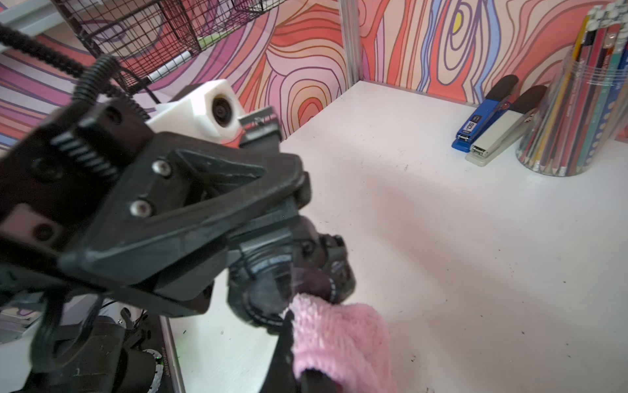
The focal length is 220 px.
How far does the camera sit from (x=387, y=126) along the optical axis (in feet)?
1.739

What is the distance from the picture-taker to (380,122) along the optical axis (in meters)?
0.546

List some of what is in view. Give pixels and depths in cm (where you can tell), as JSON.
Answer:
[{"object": "fluffy pink cloth", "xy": [339, 337], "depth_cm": 6.9}, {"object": "black watch", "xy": [299, 259]}]

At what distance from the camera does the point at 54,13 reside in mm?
292

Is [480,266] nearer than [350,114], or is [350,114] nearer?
[480,266]

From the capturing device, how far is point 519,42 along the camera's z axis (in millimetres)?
405

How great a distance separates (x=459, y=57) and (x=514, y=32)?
0.093m

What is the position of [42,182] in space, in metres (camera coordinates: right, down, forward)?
(-0.105, -0.005, 0.079)

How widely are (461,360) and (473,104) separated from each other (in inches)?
19.13

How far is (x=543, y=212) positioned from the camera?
329 mm

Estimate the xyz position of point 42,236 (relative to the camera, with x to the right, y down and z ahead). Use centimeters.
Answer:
(-10.0, 1.4, 7.6)

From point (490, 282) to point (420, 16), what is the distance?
513 millimetres

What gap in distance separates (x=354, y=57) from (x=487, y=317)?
0.656 m

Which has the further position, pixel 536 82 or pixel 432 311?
pixel 536 82

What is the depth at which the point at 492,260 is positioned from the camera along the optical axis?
0.309 m

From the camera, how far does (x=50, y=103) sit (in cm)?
34.4

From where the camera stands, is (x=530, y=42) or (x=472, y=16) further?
(x=472, y=16)

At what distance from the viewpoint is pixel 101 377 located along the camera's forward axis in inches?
9.16
